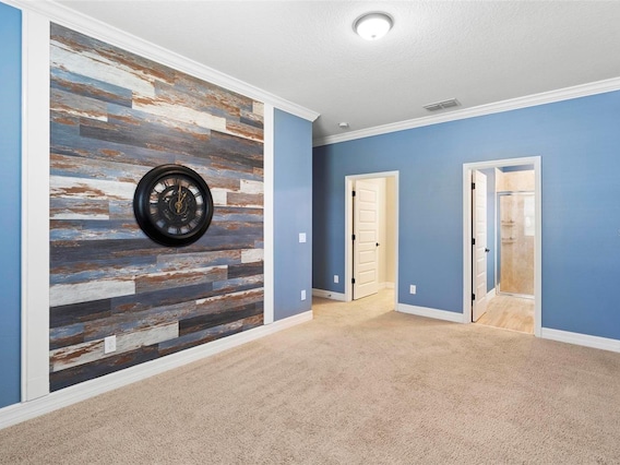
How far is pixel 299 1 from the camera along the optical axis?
2.29m

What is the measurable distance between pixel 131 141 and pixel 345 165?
3585mm

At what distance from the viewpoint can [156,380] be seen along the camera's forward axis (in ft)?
9.33

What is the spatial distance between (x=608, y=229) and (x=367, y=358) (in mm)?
2852

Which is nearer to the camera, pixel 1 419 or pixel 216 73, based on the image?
pixel 1 419

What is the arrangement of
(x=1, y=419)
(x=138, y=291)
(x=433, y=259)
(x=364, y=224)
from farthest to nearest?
(x=364, y=224)
(x=433, y=259)
(x=138, y=291)
(x=1, y=419)

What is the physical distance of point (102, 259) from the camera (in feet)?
8.64

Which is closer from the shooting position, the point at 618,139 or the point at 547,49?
the point at 547,49

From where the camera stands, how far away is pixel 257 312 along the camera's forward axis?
12.7 feet

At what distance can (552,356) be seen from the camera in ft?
11.1

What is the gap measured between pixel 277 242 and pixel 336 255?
1.92m

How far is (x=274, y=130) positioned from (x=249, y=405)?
9.70 ft

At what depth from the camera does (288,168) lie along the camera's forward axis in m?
4.29

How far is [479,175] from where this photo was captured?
15.6 ft

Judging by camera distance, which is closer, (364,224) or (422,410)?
(422,410)

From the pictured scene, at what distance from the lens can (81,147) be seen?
8.27ft

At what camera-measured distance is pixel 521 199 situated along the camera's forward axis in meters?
6.35

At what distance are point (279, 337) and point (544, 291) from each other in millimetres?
3077

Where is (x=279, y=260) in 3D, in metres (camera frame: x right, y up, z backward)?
(-0.37, -0.34, -4.18)

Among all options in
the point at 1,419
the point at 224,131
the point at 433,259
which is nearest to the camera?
the point at 1,419

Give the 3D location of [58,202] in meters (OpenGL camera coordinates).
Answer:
(-1.79, 0.21, -2.41)

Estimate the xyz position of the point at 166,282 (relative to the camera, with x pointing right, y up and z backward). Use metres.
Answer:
(-1.29, -0.44, -3.04)

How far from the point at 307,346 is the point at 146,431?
180 cm
